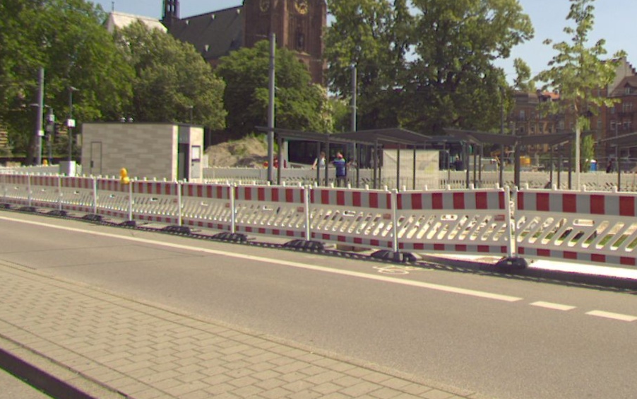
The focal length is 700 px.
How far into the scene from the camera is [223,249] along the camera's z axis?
41.6 ft

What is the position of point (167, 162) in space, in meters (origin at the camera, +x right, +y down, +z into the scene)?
(-5.62, -1.43, 28.04)

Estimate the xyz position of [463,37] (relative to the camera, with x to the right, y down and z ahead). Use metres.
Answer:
(13.47, -14.49, 63.26)

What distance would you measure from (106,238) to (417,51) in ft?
186

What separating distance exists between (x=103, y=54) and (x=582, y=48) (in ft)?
211

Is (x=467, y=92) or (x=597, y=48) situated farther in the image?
(x=467, y=92)

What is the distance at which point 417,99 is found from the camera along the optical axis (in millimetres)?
63012

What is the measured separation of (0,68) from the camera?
67.6m

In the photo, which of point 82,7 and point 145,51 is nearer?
point 82,7

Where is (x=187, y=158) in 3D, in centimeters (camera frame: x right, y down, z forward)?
(-511, -165, 2930)

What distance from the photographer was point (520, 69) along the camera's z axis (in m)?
64.2

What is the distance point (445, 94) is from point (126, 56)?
3606 centimetres

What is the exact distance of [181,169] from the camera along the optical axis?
29.3 meters

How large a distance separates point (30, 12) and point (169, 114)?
16.2 meters

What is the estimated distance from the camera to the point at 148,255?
11602 mm

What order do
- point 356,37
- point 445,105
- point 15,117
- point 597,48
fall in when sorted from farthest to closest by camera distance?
1. point 15,117
2. point 356,37
3. point 445,105
4. point 597,48

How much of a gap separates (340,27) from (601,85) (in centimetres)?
5964

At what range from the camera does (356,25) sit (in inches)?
2672

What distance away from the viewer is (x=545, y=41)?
15.5 meters

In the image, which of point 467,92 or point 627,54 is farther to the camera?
point 467,92

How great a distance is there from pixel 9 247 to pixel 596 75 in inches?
487

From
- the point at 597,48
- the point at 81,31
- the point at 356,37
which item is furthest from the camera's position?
the point at 81,31

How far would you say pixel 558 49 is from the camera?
15.3 m
